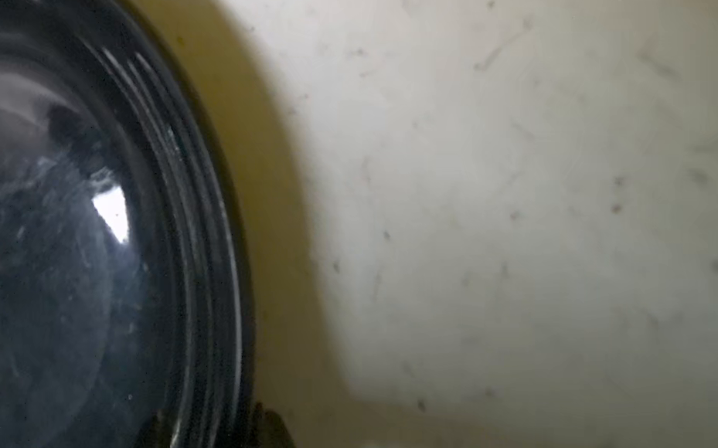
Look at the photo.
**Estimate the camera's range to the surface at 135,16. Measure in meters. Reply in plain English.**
0.081m.

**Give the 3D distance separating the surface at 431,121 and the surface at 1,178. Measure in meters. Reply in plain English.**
About 0.087m.

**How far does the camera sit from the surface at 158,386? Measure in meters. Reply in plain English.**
It's roughly 0.095m from the lens.

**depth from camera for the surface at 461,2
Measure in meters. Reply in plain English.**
It's roughly 0.089m from the lens.

